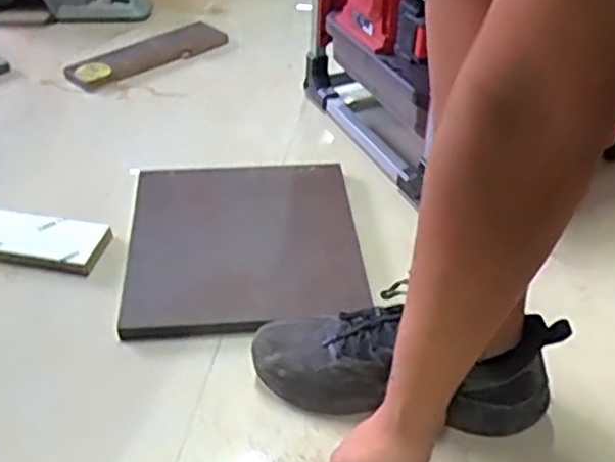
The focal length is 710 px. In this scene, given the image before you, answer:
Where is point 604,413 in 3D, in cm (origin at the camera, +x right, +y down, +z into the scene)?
(30.3, 18.6, 72.5)

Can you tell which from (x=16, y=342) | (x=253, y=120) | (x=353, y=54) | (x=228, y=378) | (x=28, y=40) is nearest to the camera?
(x=228, y=378)

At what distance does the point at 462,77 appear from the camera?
40.4cm

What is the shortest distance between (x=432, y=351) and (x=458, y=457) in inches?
9.01

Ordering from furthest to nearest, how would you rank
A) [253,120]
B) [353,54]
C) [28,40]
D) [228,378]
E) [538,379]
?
[253,120] → [28,40] → [353,54] → [228,378] → [538,379]

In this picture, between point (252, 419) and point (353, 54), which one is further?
point (353, 54)

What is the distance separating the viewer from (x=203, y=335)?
2.575 feet

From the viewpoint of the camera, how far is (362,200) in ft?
3.37

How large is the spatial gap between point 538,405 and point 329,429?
200 millimetres

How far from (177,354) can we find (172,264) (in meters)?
0.14

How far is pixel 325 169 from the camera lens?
3.393ft

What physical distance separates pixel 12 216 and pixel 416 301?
0.63 metres

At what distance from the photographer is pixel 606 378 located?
75.8 centimetres

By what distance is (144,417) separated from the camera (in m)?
0.71

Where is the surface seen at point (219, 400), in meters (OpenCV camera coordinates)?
(-0.089, 0.171, 0.719)

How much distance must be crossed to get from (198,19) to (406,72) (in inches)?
26.06

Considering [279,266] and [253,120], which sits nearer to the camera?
[279,266]

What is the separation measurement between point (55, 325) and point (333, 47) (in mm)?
611

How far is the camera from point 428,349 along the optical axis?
1.591 ft

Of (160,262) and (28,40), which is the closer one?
(160,262)

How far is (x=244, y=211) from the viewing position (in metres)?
0.95

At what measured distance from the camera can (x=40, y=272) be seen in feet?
2.83

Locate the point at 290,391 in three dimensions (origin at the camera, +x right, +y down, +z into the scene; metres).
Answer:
(-0.017, 0.161, 0.711)
